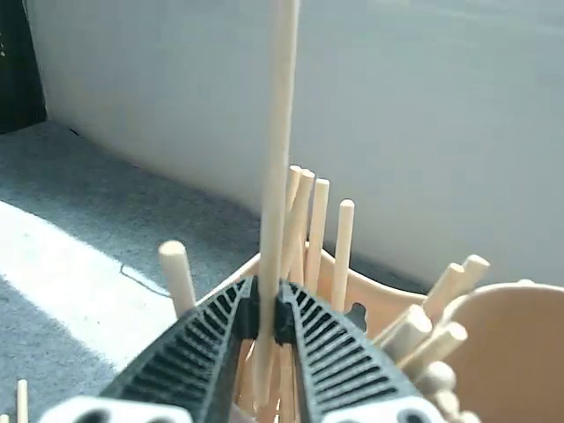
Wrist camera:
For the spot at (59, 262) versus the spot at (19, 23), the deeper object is the spot at (19, 23).
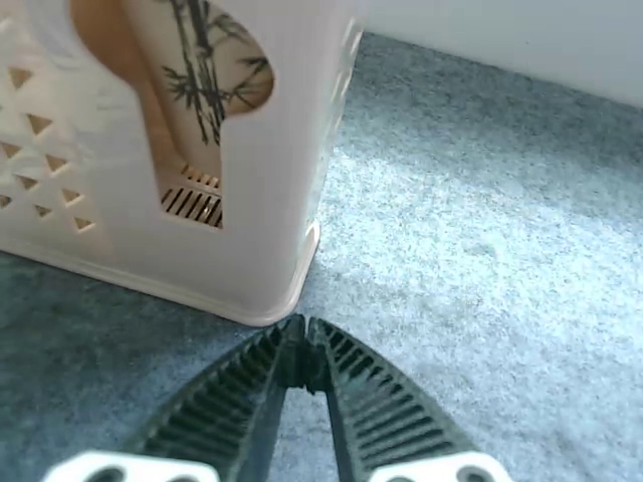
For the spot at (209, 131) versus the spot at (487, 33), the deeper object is the spot at (487, 33).
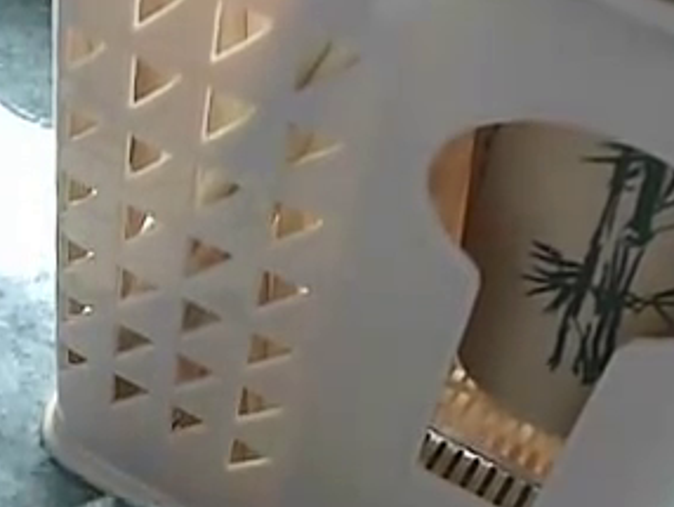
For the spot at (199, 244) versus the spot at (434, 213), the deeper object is the spot at (199, 244).
